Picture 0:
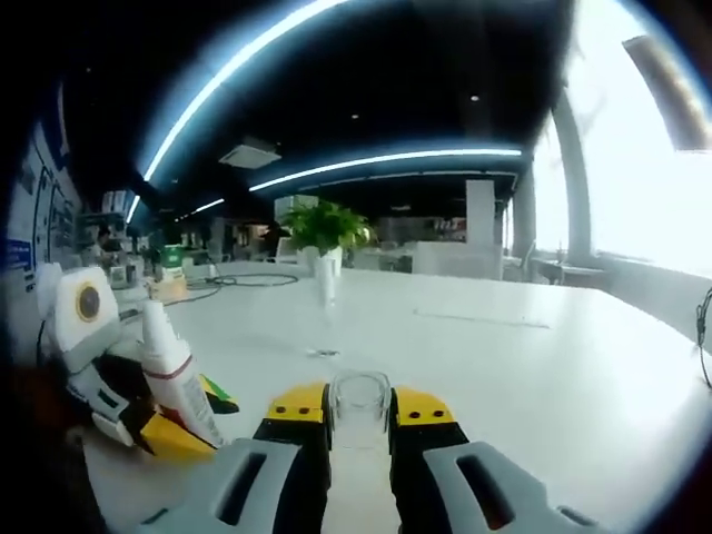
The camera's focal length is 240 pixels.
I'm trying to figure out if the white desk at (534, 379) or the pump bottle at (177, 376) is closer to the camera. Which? The pump bottle
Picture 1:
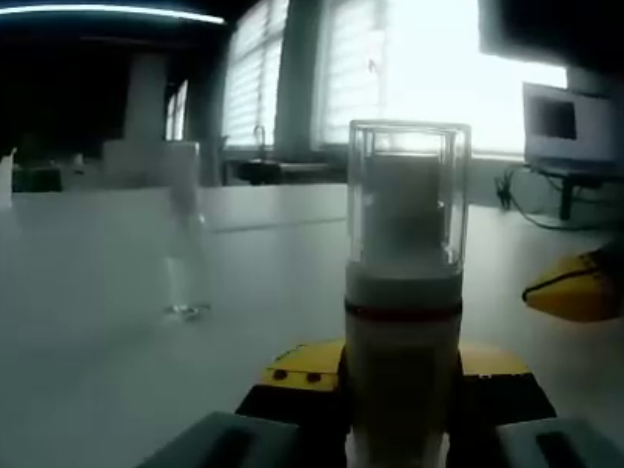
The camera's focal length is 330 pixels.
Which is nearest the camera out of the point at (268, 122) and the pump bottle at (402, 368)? The pump bottle at (402, 368)
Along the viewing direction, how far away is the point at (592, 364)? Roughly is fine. Roughly 136 mm
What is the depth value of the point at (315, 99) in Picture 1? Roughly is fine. Roughly 2318 mm
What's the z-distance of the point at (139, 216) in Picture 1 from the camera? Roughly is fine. Roughly 568 mm
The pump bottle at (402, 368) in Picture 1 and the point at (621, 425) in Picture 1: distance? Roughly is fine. Roughly 130 mm
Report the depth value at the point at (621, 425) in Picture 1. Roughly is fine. Roughly 83 mm
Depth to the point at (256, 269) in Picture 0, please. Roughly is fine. Roughly 1160 mm
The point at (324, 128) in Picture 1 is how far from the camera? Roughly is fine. Roughly 2263 mm
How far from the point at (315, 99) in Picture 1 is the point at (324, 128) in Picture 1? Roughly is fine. Roughly 267 mm
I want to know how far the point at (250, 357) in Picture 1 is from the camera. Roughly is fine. Roughly 189 mm
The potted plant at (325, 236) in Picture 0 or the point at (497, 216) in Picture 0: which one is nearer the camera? The potted plant at (325, 236) in Picture 0
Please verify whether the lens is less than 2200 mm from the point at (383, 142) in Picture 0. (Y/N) N
